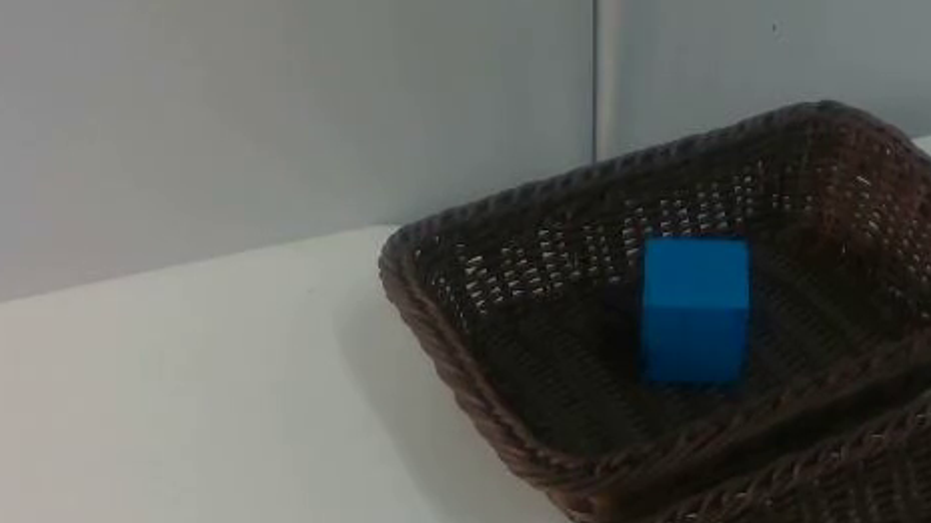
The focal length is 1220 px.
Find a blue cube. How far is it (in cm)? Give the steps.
Pixel: (697, 277)
Opposite edges: (694, 239), (694, 383)
Apparent size = 383 - 239 = 144 px
Physical size ≈ 6.9 cm
Depth = focal length * physical size / apparent size = 1220 * 6.9 / 144 = 58.5 cm
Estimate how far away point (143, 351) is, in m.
0.621
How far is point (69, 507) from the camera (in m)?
0.551
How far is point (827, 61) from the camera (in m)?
0.747
